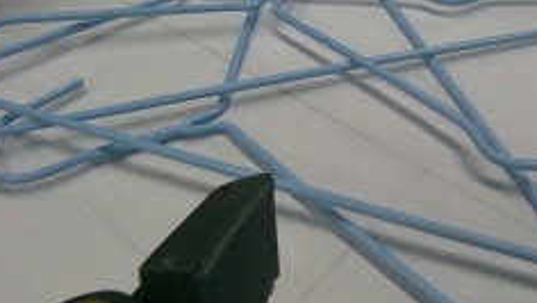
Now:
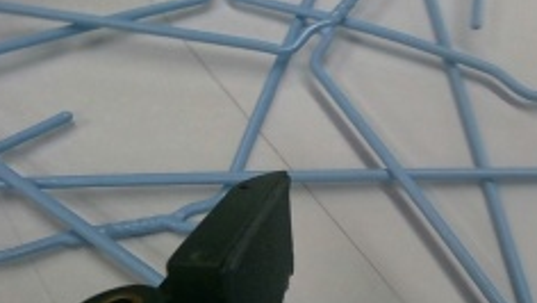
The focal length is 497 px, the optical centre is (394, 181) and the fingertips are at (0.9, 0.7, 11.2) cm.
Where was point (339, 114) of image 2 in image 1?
[301, 44]
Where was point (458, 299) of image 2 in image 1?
[424, 134]
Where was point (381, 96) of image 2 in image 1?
[334, 26]
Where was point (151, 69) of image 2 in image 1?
[143, 45]
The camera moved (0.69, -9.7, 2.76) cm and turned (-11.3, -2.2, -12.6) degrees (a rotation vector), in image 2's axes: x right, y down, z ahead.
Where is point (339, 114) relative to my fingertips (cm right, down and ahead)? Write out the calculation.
In image 1: (301, 44)
Lens distortion: small
Corrected for the turn = (301, 44) rotated by (11.3, 2.2, 12.6) degrees = (359, -84)
Shift in y = -84 − 114 = -198 px
Pixels from centre = -84 − 181 = -265 px
Depth = (focal length × move down − pixels from centre × move ahead) ÷ shift = (497 × (-9.7) − (-265) × 2.76) ÷ (-198) = (-4820.9 − (-731.4)) ÷ (-198) = -4089.5 ÷ (-198) = 20.7 cm
Right of the camera = (x − centre x) × depth ÷ focal length = (339 − 394) × 20.7 ÷ 497 = -2.3 cm
Down from the camera = (y − centre y) × depth ÷ focal length = (114 − 181) × 20.7 ÷ 497 = -2.8 cm
Offset = (right, down, depth) − fingertips = (-2.3, -2.8, 20.7) − (0.9, 0.7, 11.2) = (-3.2, -3.5, 9.5) cm
If I closed now, would that point be between the fingertips? no
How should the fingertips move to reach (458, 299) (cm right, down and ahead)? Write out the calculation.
In image 1: (424, 134)
Lens distortion: small
Corrected for the turn = (424, 134) rotated by (11.3, 2.2, 12.6) degrees = (466, 43)
Shift in y = 43 − 299 = -256 px
Pixels from centre = 43 − 181 = -138 px
Depth = (focal length × move down − pixels from centre × move ahead) ÷ shift = (497 × (-9.7) − (-138) × 2.76) ÷ (-256) = (-4820.9 − (-380.88)) ÷ (-256) = -4440.02 ÷ (-256) = 17.3 cm
Right of the camera = (x − centre x) × depth ÷ focal length = (458 − 394) × 17.3 ÷ 497 = 2.2 cm
Down from the camera = (y − centre y) × depth ÷ focal length = (299 − 181) × 17.3 ÷ 497 = 4.1 cm
Offset = (right, down, depth) − fingertips = (2.2, 4.1, 17.3) − (0.9, 0.7, 11.2) = (1.3, 3.4, 6.1) cm
If I closed now, would that point be between the fingertips? no
